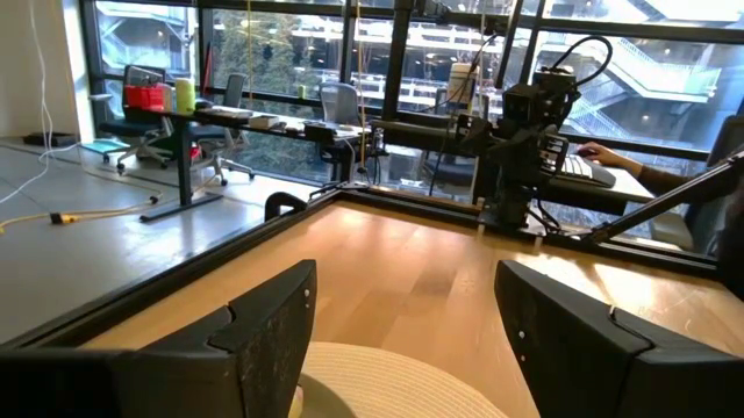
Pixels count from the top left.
(1) distance from camera to the round woven placemat at (x=395, y=383)?
Solution: ~32.5 cm
(2) Before grasping, in my camera's picture, do I need to go up or down to point straight at the round woven placemat at (x=395, y=383)?
Solution: down
